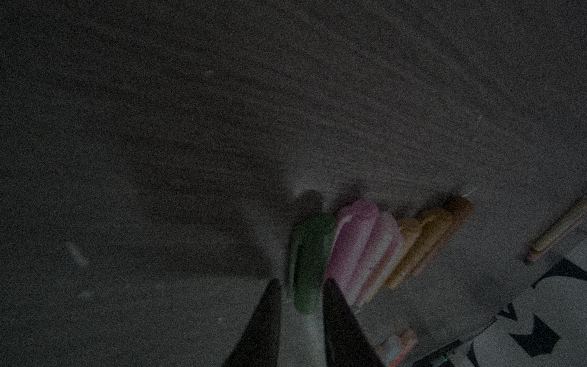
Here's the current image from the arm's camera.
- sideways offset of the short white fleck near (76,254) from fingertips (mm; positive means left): +64
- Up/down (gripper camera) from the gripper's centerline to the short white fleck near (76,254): up
